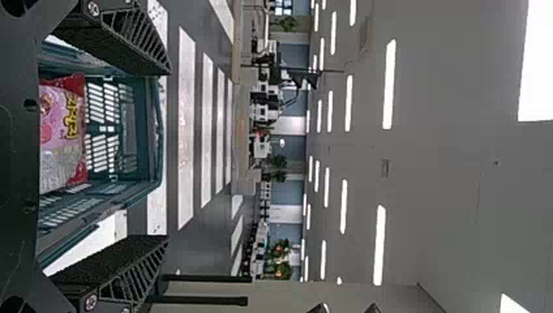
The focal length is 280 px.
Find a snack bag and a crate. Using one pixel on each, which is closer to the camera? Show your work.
Snack bag: at (64, 172), depth ≈ 41.5 cm
Crate: at (123, 140), depth ≈ 49.6 cm
Depths: 41.5 < 49.6
Closer: snack bag
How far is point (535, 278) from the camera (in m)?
1.707
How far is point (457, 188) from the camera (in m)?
2.478
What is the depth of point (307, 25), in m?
13.287
